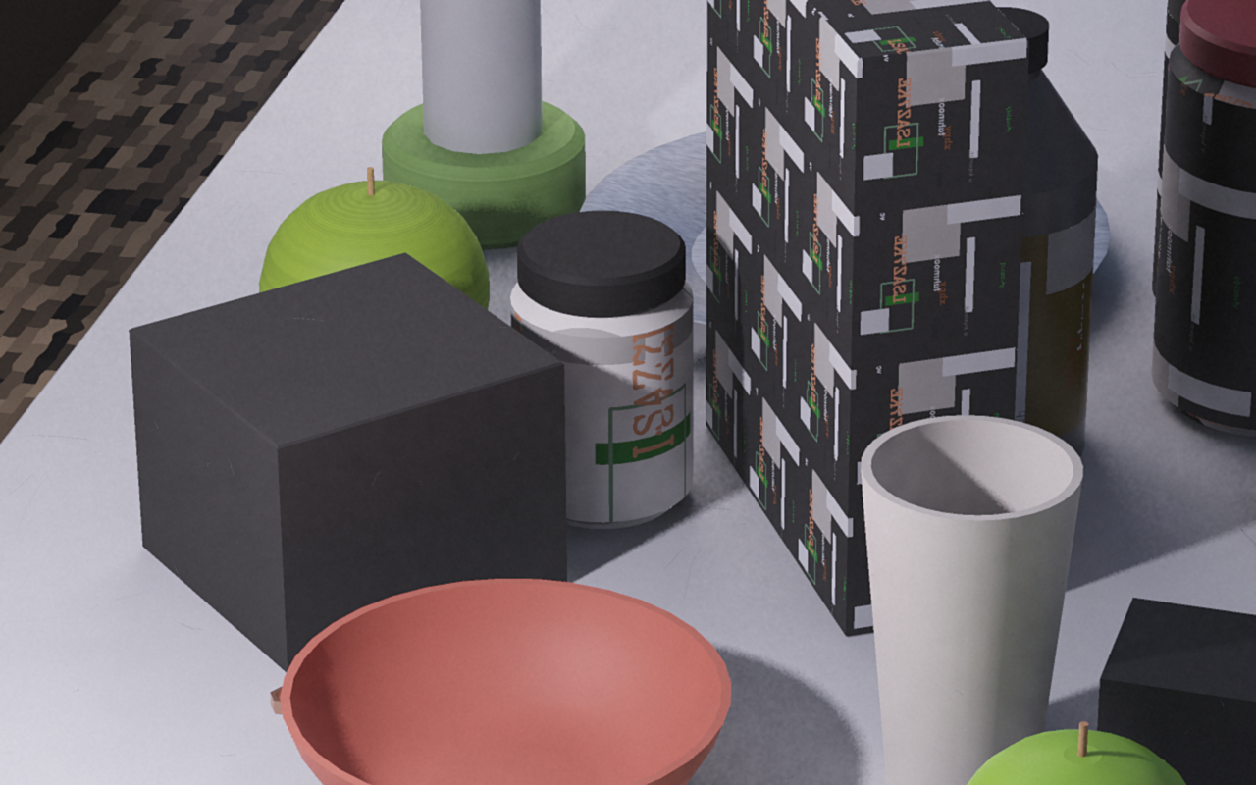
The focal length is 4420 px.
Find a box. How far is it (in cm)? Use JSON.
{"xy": [856, 248], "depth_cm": 138.2}
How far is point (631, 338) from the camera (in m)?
1.475
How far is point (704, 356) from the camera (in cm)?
162.9
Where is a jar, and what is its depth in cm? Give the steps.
Pixel: (614, 358)
Endpoints: (601, 210), (601, 528)
Size in the image = 528 - 210 = 318 px
Physical size: about 10.9 cm
Distance = focal length * physical size / size in the image = 4420 * 10.9 / 318 = 151.5 cm
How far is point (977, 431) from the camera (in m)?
1.347
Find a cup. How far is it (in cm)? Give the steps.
Pixel: (966, 587)
Endpoints: (873, 607), (1064, 591)
Size in the image = sqrt((1064 - 873)^2 + (607 - 591)^2) = 192 px
Physical size: about 5.8 cm
Distance = focal length * physical size / size in the image = 4420 * 5.8 / 192 = 133.5 cm
